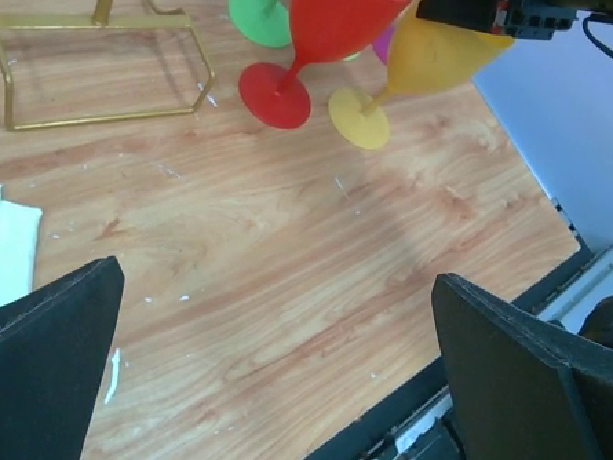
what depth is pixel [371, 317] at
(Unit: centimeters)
45.6 centimeters or so.
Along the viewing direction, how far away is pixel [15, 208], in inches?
It's about 13.2 inches away.
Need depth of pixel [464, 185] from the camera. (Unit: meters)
0.593 meters or so.
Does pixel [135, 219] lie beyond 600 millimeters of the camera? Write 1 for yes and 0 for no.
0
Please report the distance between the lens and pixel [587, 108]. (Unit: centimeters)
The depth is 67.9 centimeters.
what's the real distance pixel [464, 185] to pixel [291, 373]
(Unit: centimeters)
It's about 30.9 centimeters.
